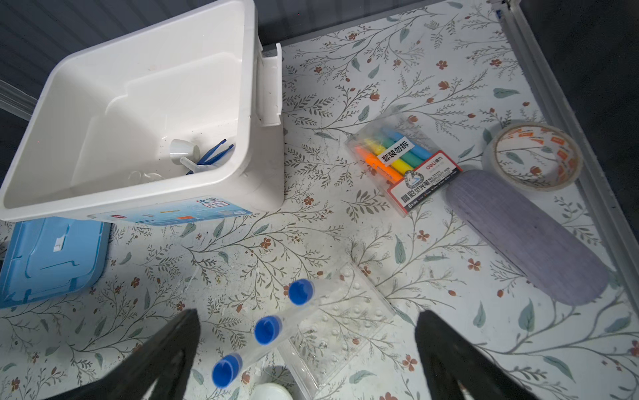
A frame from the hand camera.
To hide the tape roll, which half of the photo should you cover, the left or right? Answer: right
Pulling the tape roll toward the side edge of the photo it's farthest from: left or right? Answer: left
